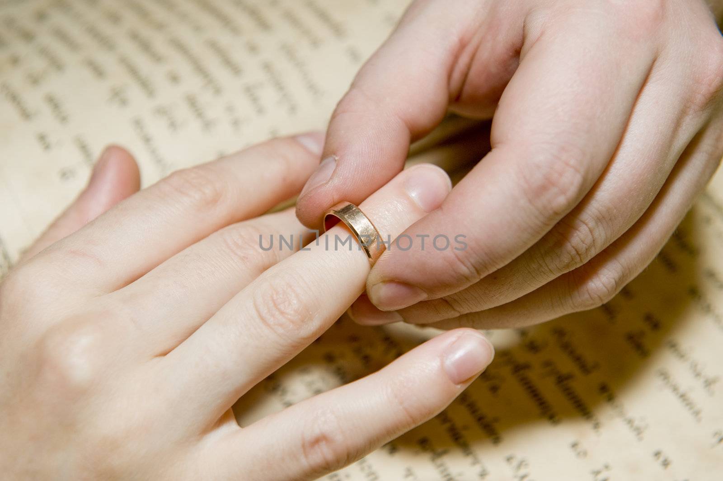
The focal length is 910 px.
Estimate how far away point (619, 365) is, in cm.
31.1
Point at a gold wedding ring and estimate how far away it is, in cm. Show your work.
Position in the image: (356, 228)
Endpoints: (333, 206), (382, 252)
Size in pixels = √((382 − 333)² + (252 − 206)²) = 67 px
Real size ≈ 1.9 cm
Distance = focal length × real size ÷ size in pixels = 910 × 1.9 ÷ 67 = 25.8 cm
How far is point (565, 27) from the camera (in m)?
0.242
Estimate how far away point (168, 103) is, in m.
0.353
